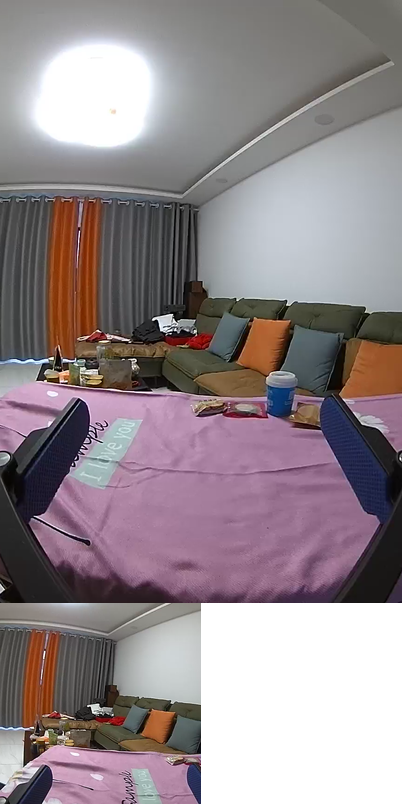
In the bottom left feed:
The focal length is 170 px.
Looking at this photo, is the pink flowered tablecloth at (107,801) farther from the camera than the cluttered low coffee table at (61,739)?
no
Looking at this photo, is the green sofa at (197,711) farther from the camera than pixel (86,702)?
no
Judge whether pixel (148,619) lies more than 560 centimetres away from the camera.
no
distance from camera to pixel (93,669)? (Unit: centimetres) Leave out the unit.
417
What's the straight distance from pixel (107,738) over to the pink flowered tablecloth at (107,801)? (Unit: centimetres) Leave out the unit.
201
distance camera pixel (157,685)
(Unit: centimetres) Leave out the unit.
277
